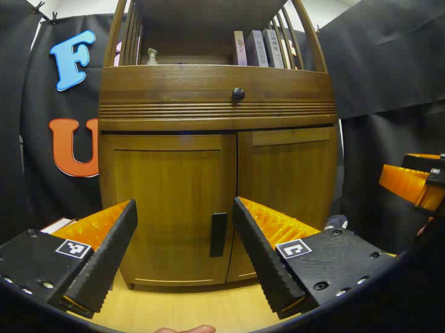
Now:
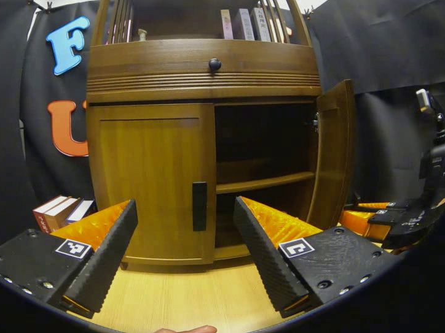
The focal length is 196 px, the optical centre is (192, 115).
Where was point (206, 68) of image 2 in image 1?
[228, 97]
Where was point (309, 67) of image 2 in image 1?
[326, 94]
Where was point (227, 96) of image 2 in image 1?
[249, 127]
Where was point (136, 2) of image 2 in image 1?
[146, 18]
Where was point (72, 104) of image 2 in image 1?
[75, 123]
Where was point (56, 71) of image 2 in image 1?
[59, 87]
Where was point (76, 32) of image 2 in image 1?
[81, 46]
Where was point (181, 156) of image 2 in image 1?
[200, 188]
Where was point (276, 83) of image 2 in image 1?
[296, 112]
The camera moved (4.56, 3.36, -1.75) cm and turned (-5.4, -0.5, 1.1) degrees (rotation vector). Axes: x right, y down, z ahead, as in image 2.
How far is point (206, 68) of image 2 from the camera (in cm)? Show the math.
Match in image 1: (228, 97)
Lens distortion: too large to triangulate
Estimated depth ≈ 39.6 cm
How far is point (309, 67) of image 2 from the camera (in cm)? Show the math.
Match in image 1: (326, 94)
Lens distortion: too large to triangulate
Estimated depth ≈ 41.0 cm
